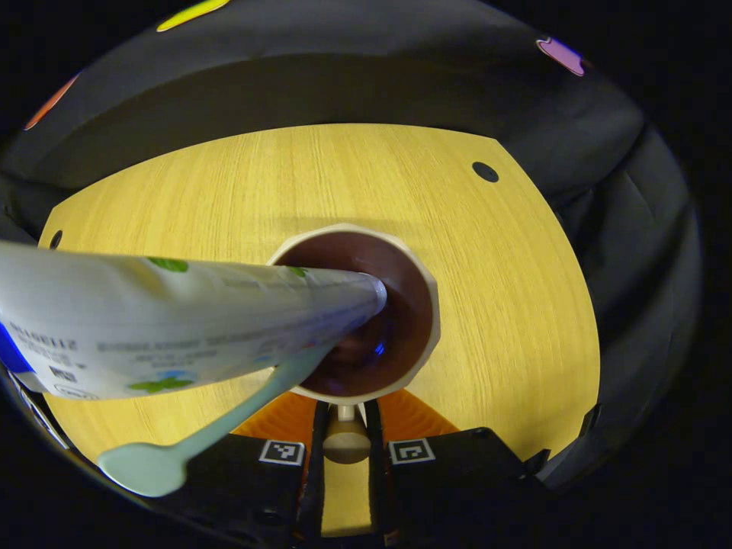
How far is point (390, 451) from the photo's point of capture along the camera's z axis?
60 mm

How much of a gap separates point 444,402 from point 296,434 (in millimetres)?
234

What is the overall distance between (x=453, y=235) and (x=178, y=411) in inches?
17.35

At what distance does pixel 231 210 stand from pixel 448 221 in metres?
0.31

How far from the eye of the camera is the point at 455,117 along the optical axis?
290 millimetres

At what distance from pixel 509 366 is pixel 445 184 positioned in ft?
1.07

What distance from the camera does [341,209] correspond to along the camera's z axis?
12.29 inches

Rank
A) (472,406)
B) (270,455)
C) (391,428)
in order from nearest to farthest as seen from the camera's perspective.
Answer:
(270,455) < (391,428) < (472,406)

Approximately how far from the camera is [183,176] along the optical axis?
0.30 meters

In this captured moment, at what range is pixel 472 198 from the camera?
0.36m

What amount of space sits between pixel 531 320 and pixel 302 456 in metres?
0.36

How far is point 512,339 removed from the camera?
0.29m

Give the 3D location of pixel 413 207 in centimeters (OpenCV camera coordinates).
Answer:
(6.9, -10.9, 33.2)

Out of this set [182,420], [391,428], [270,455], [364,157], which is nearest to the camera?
[270,455]

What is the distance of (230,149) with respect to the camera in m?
0.31

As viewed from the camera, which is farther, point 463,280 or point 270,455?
point 463,280

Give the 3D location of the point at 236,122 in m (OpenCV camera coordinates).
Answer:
(-0.191, -0.268, 0.265)

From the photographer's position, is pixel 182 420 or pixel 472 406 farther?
pixel 472 406

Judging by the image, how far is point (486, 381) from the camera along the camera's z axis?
0.26 metres

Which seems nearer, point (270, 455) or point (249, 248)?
point (270, 455)

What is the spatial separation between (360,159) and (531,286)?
0.35 meters

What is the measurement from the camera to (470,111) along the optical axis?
0.897 ft

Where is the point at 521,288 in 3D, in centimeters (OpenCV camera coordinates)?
(23.8, 2.3, 31.7)
